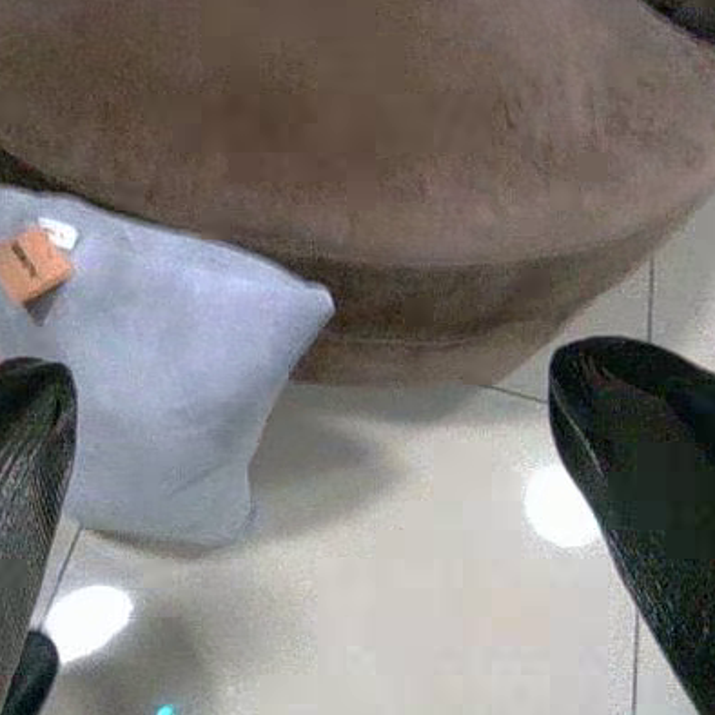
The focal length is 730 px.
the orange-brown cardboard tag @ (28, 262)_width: 4cm
